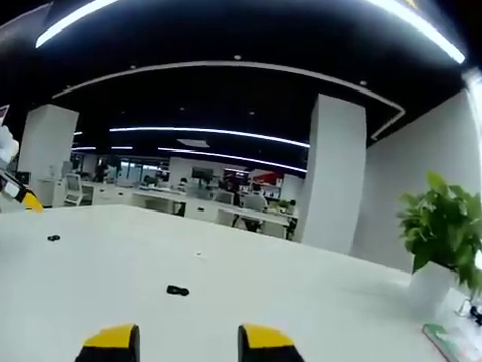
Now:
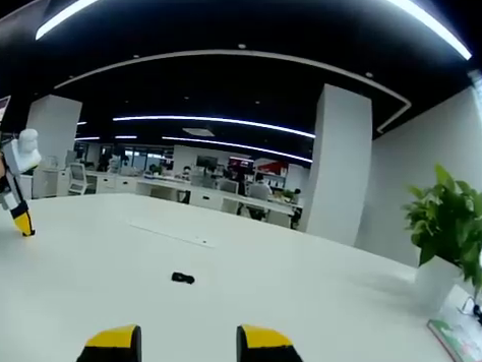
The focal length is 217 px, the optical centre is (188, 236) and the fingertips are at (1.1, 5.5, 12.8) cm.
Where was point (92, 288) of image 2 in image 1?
[88, 298]
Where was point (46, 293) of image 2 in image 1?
[43, 302]
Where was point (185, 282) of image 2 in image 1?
[179, 294]
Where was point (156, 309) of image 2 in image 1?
[152, 319]
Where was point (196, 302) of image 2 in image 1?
[192, 313]
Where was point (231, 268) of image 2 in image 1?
[225, 280]
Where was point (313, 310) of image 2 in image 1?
[306, 319]
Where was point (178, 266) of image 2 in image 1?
[172, 279]
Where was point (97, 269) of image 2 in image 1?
[93, 281]
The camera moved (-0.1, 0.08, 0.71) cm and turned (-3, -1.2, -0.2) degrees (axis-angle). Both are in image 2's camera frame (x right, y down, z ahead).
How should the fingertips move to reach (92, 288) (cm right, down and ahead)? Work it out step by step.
Same point in image 1: (88, 298)
Lens distortion: too large to triangulate
Depth by eye ~ 24.1 cm
Right of the camera ~ -11.8 cm
Down from the camera ~ 6.4 cm
Offset = (right, down, depth) - fingertips = (-11.8, 6.4, 24.1) - (1.1, 5.5, 12.8) = (-12.9, 0.9, 11.3) cm
Would closing now pinch that exact spot? no
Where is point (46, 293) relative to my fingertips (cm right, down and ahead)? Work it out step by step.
Same point in image 1: (43, 302)
Lens distortion: too large to triangulate
Depth by eye ~ 20.4 cm
Right of the camera ~ -16.4 cm
Down from the camera ~ 6.6 cm
Offset = (right, down, depth) - fingertips = (-16.4, 6.6, 20.4) - (1.1, 5.5, 12.8) = (-17.5, 1.1, 7.6) cm
Would closing now pinch that exact spot? no
